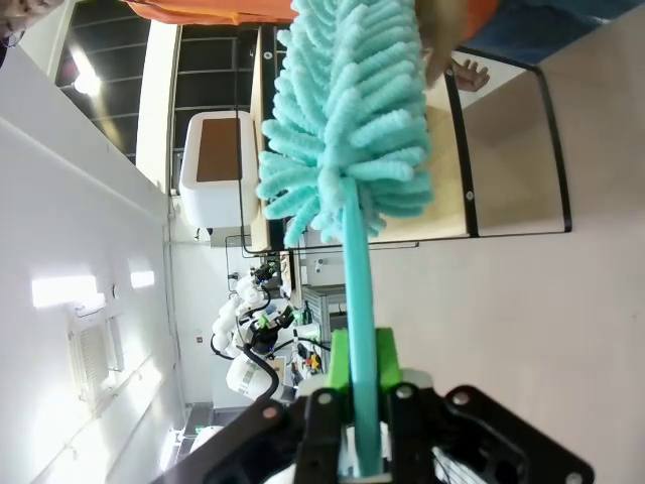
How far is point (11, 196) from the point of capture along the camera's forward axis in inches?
63.84

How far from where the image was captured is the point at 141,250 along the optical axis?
4317 millimetres

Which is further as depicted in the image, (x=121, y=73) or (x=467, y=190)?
(x=121, y=73)

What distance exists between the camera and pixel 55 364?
200.1cm

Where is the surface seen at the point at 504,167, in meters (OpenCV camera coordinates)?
(0.258, -0.114, 0.448)

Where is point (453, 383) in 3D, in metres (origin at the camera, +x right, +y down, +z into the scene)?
(0.251, 0.240, 0.608)

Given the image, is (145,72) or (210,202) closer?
(210,202)

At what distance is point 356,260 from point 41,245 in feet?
8.660

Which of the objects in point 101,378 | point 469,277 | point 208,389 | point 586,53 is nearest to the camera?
point 586,53

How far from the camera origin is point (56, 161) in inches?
86.40

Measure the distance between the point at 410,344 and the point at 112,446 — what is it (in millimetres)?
3149

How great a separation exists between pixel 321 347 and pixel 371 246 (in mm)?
1475

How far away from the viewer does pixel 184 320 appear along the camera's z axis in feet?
19.229

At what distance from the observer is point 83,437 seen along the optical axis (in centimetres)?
214.2

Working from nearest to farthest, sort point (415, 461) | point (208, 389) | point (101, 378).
point (415, 461) → point (101, 378) → point (208, 389)

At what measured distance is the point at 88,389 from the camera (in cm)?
242.4

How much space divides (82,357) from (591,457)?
3.096m

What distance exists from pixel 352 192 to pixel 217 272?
608.1 cm

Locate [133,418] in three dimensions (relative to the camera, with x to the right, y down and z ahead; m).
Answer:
(-1.938, 1.782, 3.309)

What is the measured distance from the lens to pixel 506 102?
42.0cm

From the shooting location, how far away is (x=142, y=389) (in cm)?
378.9

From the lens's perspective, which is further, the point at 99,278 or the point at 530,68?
the point at 99,278

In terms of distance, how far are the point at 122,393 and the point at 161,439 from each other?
4.942ft
